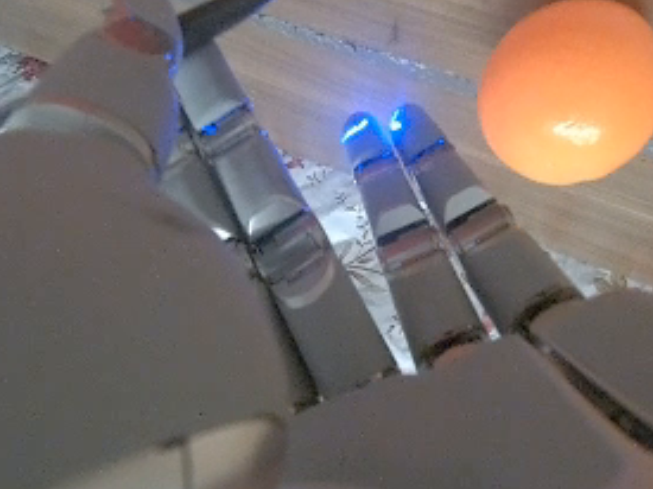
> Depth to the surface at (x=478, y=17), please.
27.1 cm.
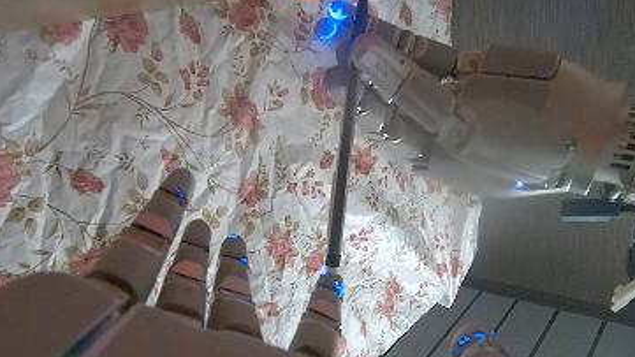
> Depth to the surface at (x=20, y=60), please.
48.6 cm.
